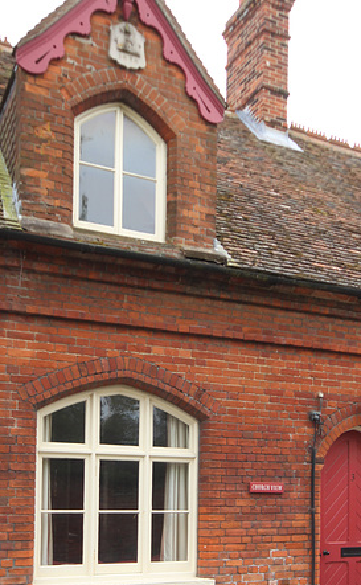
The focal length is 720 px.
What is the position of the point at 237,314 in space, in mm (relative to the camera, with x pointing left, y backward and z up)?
(-696, -8799, -268)

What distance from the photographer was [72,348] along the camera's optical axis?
25.4 feet

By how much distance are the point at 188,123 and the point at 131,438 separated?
3927 millimetres

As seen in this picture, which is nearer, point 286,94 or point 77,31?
point 77,31

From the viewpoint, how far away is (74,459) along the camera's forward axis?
7.77 m

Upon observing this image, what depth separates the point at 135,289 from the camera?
819cm

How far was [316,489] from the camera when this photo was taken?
908cm

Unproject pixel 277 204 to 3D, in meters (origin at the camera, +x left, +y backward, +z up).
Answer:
(-1.49, -11.18, 1.36)

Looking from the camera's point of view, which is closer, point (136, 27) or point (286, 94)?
point (136, 27)

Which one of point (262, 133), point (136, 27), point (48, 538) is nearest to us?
point (48, 538)

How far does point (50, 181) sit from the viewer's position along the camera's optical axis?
802cm

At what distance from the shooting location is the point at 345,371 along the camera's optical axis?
955 cm

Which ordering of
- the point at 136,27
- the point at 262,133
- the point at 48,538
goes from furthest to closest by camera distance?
1. the point at 262,133
2. the point at 136,27
3. the point at 48,538

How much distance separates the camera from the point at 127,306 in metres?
8.09

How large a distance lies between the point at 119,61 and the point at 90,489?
497cm

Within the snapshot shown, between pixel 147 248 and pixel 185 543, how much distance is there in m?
3.46

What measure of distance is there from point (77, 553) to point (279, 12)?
11767 millimetres

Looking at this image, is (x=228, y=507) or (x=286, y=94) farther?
(x=286, y=94)

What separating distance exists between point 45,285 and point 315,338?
12.0 feet

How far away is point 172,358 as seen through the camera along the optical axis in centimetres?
833

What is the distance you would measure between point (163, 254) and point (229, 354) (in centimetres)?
147

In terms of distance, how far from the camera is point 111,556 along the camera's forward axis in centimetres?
781

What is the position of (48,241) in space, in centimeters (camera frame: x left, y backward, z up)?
(137, -750, 53)
